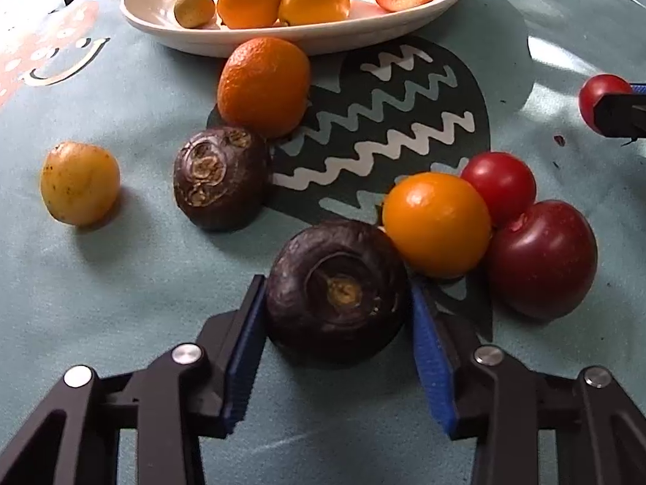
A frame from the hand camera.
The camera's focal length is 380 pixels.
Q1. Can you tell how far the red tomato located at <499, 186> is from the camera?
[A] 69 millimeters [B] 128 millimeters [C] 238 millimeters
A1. B

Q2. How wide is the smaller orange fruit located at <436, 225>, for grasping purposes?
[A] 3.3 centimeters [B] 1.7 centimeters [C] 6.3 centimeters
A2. A

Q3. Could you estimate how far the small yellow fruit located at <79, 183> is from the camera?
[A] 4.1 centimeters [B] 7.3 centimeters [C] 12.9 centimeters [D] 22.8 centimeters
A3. C

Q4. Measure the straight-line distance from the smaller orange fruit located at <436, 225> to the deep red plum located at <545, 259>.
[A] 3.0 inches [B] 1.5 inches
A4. B

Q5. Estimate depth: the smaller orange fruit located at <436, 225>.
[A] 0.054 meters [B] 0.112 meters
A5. B

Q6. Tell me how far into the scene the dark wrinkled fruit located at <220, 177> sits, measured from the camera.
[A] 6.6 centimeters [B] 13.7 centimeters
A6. B

